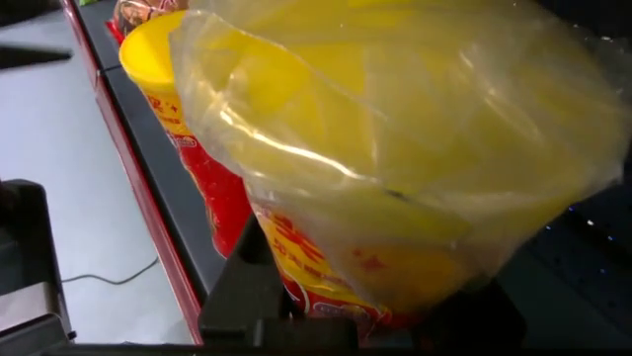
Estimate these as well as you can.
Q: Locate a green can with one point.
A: No green can in view, so I can't say.
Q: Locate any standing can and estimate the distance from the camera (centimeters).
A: (166, 105), 15.4 cm
